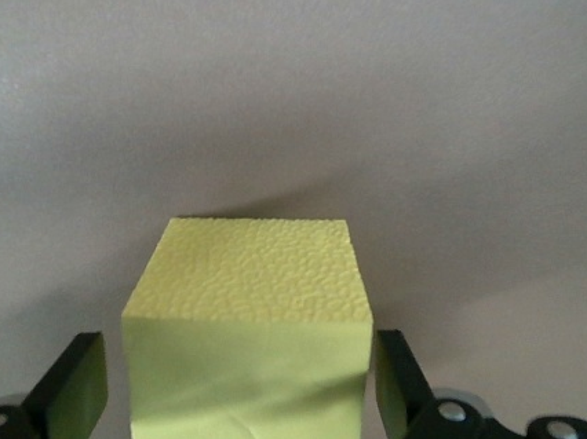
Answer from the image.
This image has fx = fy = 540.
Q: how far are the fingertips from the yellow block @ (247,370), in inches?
1.5 in.
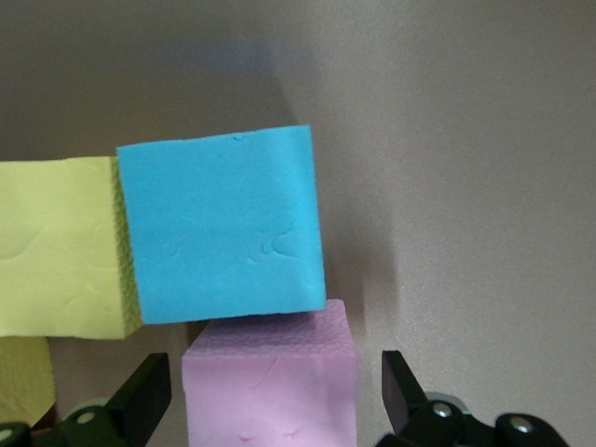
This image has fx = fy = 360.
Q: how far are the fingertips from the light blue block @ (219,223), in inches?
3.3 in.
